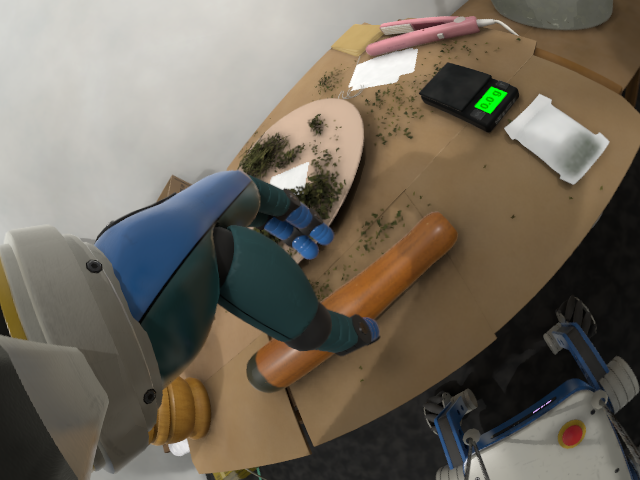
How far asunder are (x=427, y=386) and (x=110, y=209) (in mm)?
745

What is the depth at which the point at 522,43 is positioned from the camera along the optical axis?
0.616ft

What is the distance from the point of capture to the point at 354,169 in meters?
0.267

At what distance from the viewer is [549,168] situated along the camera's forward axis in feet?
0.507

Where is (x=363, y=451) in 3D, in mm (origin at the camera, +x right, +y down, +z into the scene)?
(143, 695, 704)

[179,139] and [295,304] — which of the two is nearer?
[295,304]

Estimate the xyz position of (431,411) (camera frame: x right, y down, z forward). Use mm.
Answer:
(279, 429, 551)

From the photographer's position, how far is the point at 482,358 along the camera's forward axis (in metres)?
0.602

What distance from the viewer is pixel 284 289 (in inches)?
3.51

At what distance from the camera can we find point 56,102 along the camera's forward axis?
329mm

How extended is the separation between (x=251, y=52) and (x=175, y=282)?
0.578 metres

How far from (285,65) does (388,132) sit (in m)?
0.378

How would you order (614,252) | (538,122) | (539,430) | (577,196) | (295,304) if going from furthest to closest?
(614,252), (539,430), (538,122), (577,196), (295,304)

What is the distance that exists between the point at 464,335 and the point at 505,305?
36mm

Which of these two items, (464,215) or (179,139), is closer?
(464,215)

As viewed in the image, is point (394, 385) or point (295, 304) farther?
point (394, 385)

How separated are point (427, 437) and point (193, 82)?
1.074 metres

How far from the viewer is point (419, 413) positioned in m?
0.653

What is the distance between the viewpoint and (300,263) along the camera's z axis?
30.4 centimetres

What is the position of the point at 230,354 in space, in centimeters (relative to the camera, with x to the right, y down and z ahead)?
(-12.2, 15.6, 33.7)

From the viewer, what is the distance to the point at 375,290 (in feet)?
0.632

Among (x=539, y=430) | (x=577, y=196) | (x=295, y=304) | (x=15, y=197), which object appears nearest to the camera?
(x=295, y=304)

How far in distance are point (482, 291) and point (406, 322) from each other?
0.211ft
